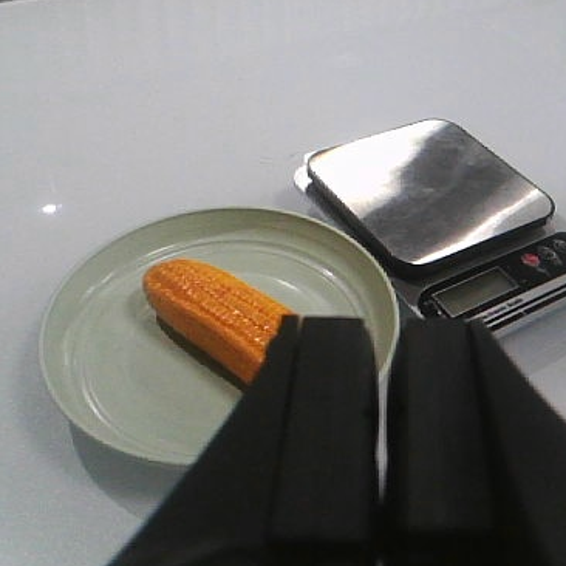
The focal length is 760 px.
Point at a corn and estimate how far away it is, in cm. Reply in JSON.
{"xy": [231, 320], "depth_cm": 40.8}
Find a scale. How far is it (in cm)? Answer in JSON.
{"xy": [453, 221], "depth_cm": 50.1}
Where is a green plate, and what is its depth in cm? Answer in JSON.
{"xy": [141, 395], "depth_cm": 40.5}
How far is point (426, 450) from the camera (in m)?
0.086
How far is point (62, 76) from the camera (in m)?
0.703
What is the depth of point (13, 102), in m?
0.659
